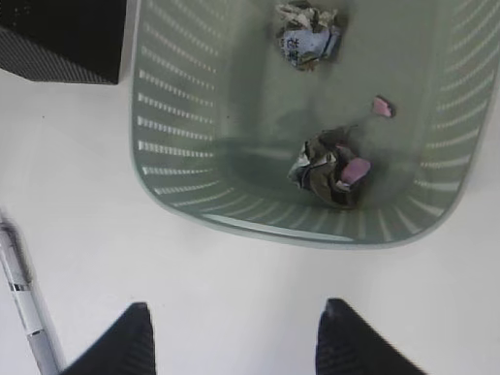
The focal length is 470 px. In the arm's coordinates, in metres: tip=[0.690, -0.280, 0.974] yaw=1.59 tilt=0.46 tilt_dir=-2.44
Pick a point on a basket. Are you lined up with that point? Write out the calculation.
Basket: at (312, 228)
Going straight down, the gripper lands at: (312, 234)
Error right in the image ≈ 0.007 m
Error up in the image ≈ 0.011 m
Image right, in the arm's axes = (cos(yaw), sin(yaw)) = (cos(1.59), sin(1.59)) = (-0.019, 1.000)
Image up, in the arm's axes = (-sin(yaw), cos(yaw)) = (-1.000, -0.019)
Move = error right × image right + error up × image up = 0.007 × (-0.019, 1.000) + 0.011 × (-1.000, -0.019) = (-0.011, 0.007) m
Goal = tip + move = (0.690, -0.280) + (-0.011, 0.007) = (0.679, -0.273) m
Distance to move = √((-0.011)² + 0.007²) = 0.013 m
Lined up (within 0.02 m)? 0.013 < 0.02, so yes
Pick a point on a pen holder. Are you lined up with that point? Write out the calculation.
Pen holder: at (31, 33)
Going straight down, the gripper lands at: (312, 234)
Error right in the image ≈ -0.134 m
Error up in the image ≈ 0.108 m
Image right, in the arm's axes = (cos(yaw), sin(yaw)) = (cos(1.59), sin(1.59)) = (-0.019, 1.000)
Image up, in the arm's axes = (-sin(yaw), cos(yaw)) = (-1.000, -0.019)
Move = error right × image right + error up × image up = -0.134 × (-0.019, 1.000) + 0.108 × (-1.000, -0.019) = (-0.105, -0.136) m
Goal = tip + move = (0.690, -0.280) + (-0.105, -0.136) = (0.585, -0.416) m
Distance to move = √((-0.105)² + (-0.136)²) = 0.172 m
Lined up (within 0.02 m)? 0.172 ≥ 0.02, so no
